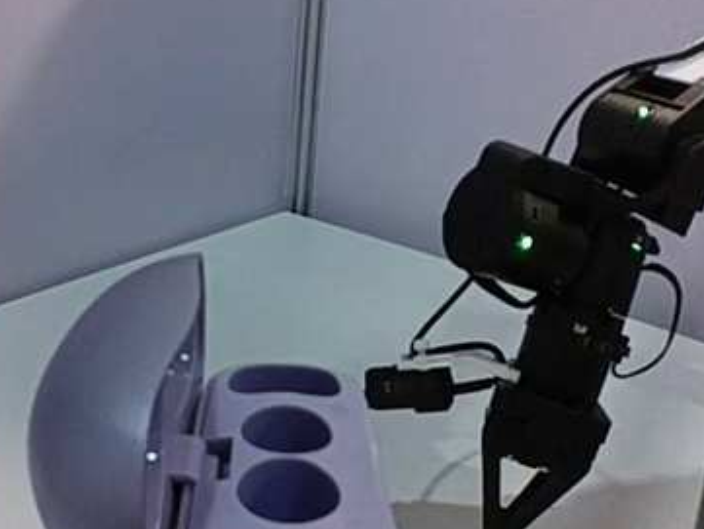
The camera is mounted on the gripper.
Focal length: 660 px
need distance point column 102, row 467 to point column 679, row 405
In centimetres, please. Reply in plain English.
A straight line from point column 102, row 467 to point column 679, row 405 would be 67.6 centimetres long.
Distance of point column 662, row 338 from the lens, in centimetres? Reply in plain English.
Point column 662, row 338 is at a depth of 76.8 centimetres.
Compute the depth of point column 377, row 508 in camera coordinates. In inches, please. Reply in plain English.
Point column 377, row 508 sits 3.1 inches from the camera.
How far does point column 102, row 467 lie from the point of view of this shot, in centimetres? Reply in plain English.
The estimated depth of point column 102, row 467 from the camera is 7.1 centimetres.
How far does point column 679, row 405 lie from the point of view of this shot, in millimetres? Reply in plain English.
The distance between the lens and point column 679, row 405 is 623 millimetres.
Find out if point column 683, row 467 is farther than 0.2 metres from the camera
yes
